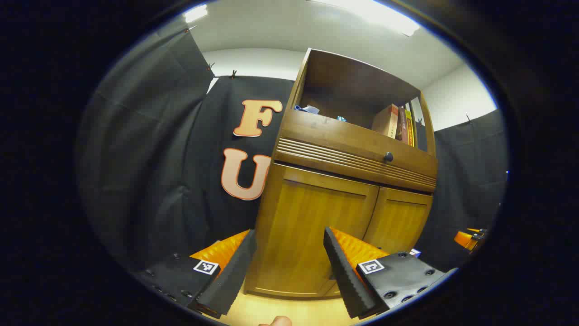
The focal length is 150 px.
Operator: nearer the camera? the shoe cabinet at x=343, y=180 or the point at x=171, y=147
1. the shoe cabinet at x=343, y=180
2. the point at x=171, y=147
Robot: 1.
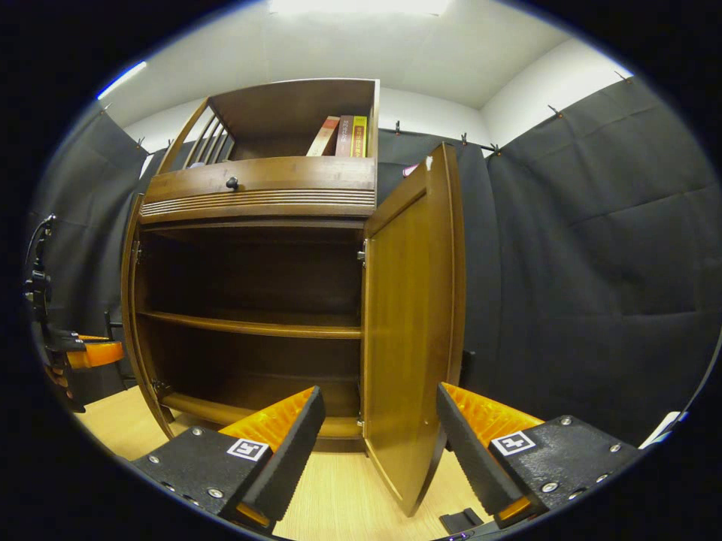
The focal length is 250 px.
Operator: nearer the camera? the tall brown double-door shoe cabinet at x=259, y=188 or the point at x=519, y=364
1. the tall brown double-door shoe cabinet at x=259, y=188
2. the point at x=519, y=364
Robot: 1.
